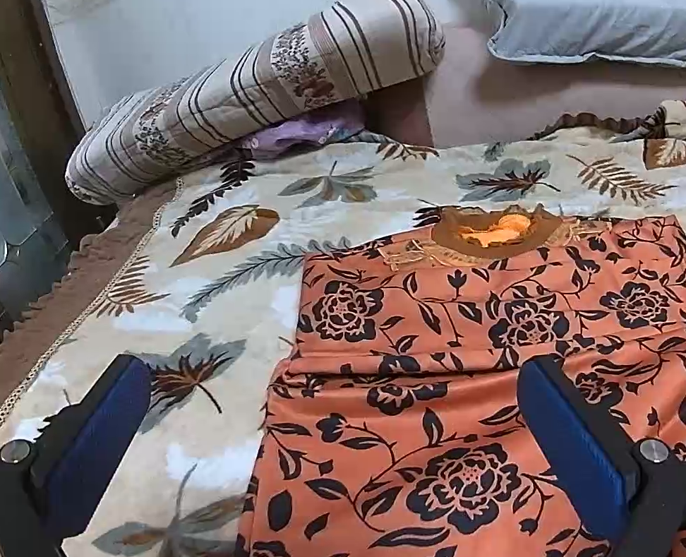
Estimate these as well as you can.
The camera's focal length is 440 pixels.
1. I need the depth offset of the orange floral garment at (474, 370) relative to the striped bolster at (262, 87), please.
-0.272 meters
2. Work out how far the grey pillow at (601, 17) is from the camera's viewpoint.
0.532 meters
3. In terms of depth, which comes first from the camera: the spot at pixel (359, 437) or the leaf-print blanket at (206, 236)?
the spot at pixel (359, 437)
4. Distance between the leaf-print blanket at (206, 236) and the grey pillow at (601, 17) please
0.747 meters
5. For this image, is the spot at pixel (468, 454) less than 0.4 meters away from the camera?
yep
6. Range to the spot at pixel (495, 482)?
0.254 meters
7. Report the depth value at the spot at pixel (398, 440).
0.313 meters
